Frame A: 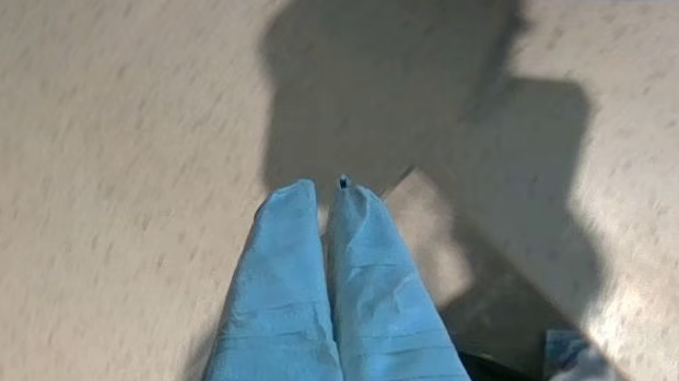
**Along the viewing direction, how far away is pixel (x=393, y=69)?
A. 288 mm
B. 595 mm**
A.

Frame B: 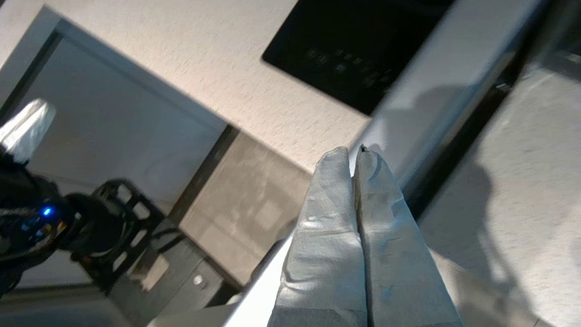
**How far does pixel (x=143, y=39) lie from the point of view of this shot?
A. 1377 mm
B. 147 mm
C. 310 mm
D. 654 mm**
D.

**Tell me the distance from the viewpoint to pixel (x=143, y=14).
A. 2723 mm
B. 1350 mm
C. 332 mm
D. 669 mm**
D.

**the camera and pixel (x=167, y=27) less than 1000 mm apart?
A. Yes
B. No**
A.

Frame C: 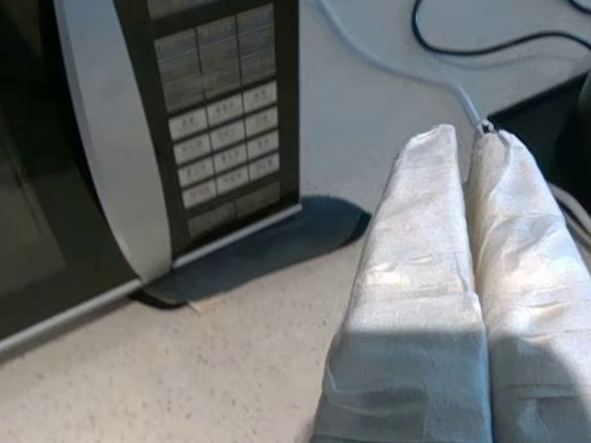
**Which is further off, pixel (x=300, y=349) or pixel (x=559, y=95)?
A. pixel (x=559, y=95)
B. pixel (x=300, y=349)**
A.

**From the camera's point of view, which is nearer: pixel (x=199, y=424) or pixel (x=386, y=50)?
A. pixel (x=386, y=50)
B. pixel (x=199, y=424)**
B.

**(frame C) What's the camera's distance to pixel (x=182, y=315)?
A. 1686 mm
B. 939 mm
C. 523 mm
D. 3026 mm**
C.

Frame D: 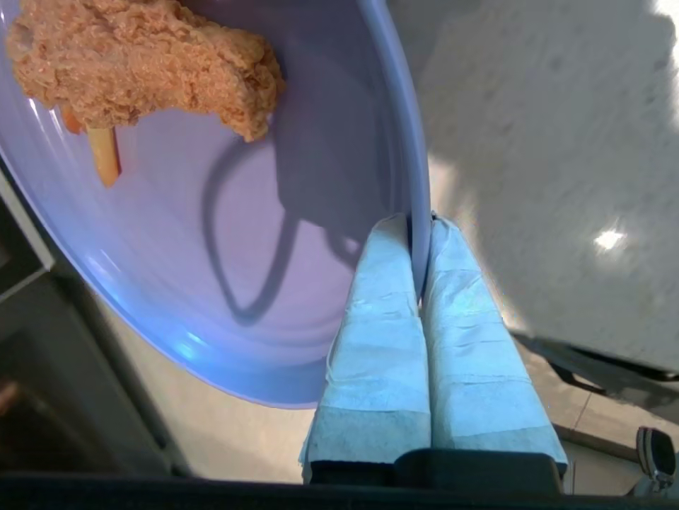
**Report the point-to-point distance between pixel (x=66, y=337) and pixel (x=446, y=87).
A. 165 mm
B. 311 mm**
B.

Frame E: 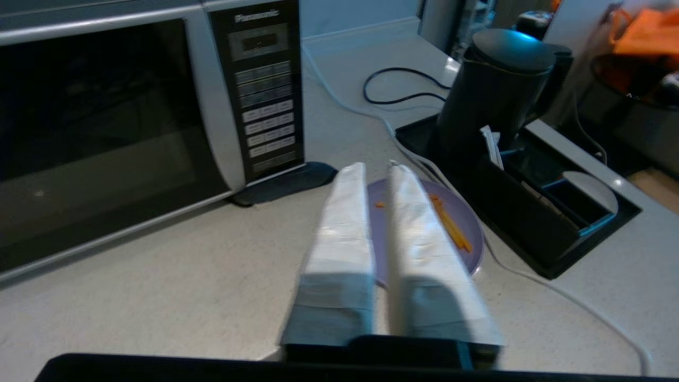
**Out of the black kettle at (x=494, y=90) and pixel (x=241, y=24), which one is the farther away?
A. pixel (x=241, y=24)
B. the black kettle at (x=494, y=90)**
B.

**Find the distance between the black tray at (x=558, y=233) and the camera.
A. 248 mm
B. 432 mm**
B.

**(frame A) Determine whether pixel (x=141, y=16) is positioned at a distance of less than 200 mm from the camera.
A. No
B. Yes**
A.

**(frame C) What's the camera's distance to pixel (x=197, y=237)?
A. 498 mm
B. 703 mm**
A.

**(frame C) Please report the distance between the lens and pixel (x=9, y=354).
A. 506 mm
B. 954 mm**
A.

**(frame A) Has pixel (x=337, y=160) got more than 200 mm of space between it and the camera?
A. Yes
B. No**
A.

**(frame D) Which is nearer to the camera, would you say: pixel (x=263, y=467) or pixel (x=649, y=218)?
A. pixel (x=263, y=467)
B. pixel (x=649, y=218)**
B.

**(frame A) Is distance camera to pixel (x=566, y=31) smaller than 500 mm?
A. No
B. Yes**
B.

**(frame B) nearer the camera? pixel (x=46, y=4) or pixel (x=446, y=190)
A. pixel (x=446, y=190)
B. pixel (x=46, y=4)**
A.

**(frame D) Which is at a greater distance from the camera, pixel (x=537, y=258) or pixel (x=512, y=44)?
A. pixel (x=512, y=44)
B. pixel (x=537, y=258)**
B.

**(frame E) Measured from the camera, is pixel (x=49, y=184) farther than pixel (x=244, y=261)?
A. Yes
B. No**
B.

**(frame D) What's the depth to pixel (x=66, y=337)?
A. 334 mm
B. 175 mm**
A.

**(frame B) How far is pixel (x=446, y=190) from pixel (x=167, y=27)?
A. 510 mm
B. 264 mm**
A.

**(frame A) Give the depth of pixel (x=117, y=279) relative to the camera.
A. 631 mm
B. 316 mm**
B.

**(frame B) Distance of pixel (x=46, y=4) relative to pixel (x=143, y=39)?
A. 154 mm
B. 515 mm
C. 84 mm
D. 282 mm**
D.

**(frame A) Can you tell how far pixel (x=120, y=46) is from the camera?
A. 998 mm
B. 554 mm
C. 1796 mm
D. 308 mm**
D.

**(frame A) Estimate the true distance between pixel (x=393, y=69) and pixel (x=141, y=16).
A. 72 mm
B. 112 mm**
B.

